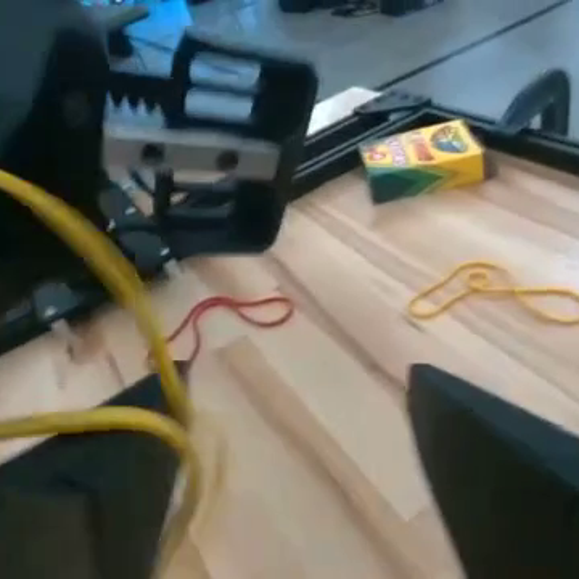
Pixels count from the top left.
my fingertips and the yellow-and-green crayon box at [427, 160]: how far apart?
38.6 centimeters in a straight line.
